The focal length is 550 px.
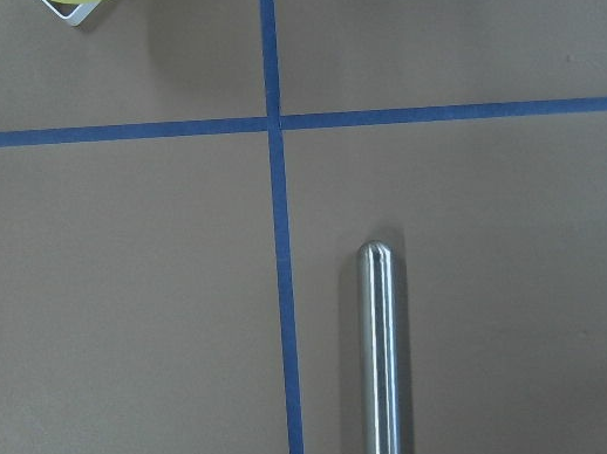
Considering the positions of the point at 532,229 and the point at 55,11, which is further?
the point at 532,229

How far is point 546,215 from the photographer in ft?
1.234

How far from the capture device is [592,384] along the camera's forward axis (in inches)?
15.00

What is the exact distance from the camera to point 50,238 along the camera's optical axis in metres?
0.364

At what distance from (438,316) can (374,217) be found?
8.2 cm

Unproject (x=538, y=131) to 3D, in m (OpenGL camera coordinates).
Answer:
(0.162, 0.066, -0.374)

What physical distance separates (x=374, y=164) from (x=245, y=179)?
0.289 feet

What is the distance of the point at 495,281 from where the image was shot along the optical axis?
376 mm

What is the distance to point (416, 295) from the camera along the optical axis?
14.76 inches

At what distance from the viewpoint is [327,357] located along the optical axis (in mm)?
374

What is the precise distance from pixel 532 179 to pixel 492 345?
11.8 centimetres

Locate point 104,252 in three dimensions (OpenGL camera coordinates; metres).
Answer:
(-0.133, -0.017, -0.366)

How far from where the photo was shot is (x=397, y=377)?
0.367 meters

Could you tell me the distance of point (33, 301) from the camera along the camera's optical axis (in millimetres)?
365

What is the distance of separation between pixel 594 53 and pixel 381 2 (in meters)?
0.152

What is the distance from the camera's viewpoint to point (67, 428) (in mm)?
369

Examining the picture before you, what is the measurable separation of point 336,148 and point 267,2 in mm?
108

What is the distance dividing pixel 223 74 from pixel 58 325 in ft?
0.663

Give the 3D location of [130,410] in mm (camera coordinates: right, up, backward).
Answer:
(-117, -124, -370)
